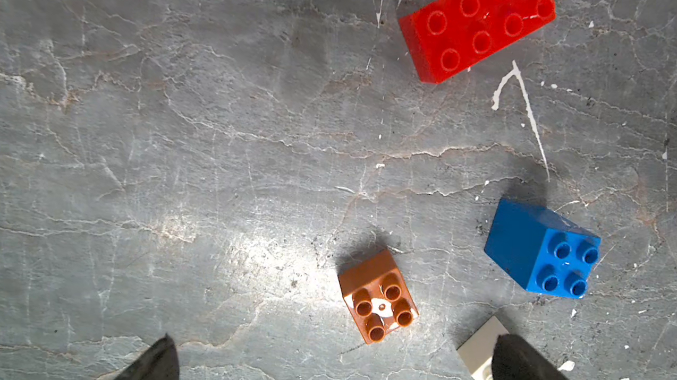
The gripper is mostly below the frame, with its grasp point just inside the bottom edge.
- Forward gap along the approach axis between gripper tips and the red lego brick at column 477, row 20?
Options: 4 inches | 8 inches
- 4 inches
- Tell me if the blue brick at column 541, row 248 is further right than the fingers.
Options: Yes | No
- Yes
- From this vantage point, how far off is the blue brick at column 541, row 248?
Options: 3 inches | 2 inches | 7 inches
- 7 inches
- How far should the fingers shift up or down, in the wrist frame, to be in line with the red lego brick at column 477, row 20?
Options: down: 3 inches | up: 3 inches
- up: 3 inches
